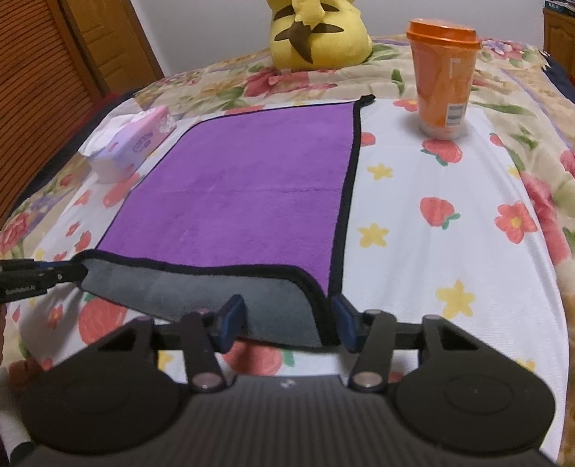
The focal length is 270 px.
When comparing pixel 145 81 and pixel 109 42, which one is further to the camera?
pixel 145 81

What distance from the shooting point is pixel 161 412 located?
0.042m

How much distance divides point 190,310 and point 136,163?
32.7 centimetres

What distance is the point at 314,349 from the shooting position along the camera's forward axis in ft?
0.532

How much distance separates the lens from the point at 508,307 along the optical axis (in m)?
0.138

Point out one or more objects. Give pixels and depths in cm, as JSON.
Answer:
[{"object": "orange lidded cup", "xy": [442, 79], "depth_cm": 21.2}]

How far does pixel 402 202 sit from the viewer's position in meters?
0.224

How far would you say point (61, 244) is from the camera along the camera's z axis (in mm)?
325

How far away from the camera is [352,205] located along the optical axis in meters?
0.234

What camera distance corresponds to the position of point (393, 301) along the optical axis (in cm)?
16.9

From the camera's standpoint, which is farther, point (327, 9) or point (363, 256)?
point (327, 9)

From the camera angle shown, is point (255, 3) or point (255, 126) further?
point (255, 3)

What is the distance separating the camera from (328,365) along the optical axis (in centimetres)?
15.3

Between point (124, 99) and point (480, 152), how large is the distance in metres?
1.053

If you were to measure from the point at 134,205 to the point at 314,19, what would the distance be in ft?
1.597

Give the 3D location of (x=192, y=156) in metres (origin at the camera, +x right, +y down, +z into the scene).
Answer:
(-0.135, -0.109, 0.360)

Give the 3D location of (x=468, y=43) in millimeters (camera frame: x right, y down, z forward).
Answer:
(171, -182, 169)

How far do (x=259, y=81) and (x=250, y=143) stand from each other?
0.310 m
